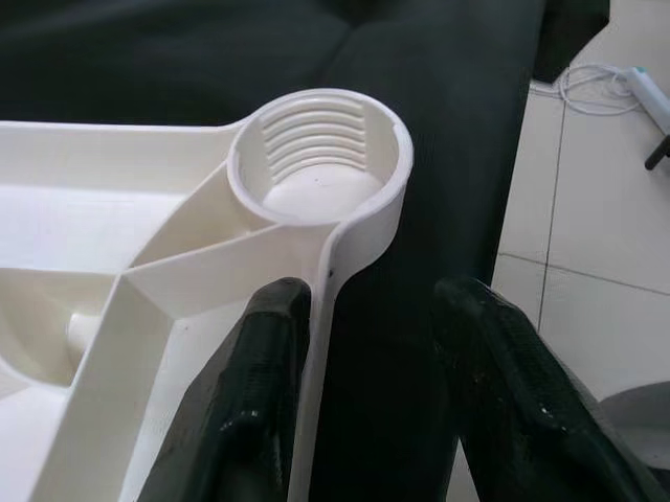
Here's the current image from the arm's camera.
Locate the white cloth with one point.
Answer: I can't tell, because I don't see any white cloth.
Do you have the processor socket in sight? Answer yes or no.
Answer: no
